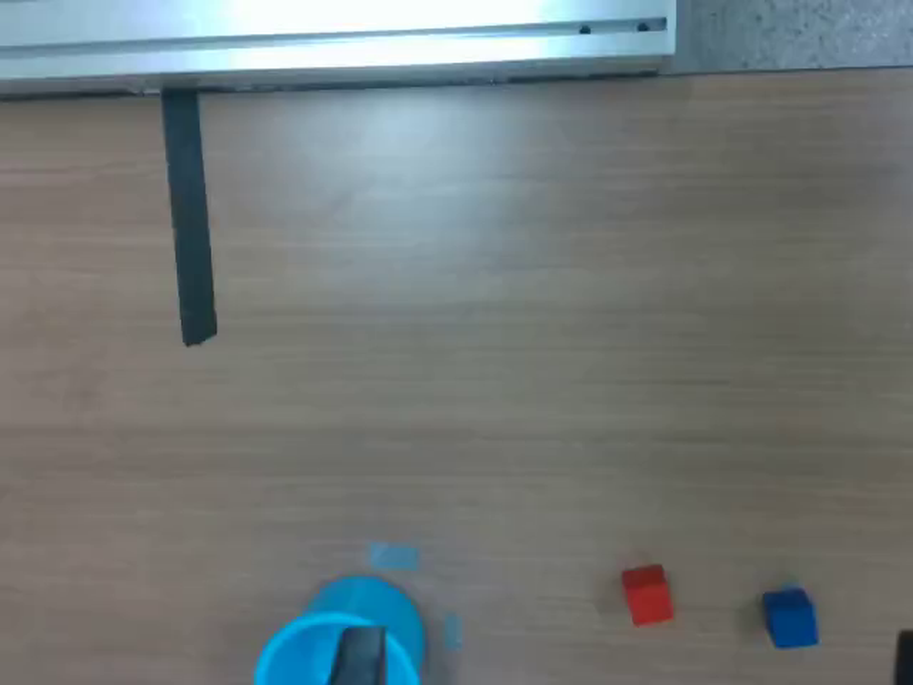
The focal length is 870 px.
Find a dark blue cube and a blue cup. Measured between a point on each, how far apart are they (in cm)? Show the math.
Dark blue cube: pixel (789, 615), depth ≈ 52.6 cm
Blue cup: pixel (303, 657), depth ≈ 57.7 cm
Difference in the image plane ≈ 30.3 cm
Depth difference = 57.7 - 52.6 = 5.1 cm
Total distance = √(difference in the image plane² + depth difference²) = √(30.3² + 5.1²) = 30.7 cm
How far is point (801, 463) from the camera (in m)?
0.537
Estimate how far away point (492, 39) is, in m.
0.463
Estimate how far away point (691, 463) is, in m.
0.545
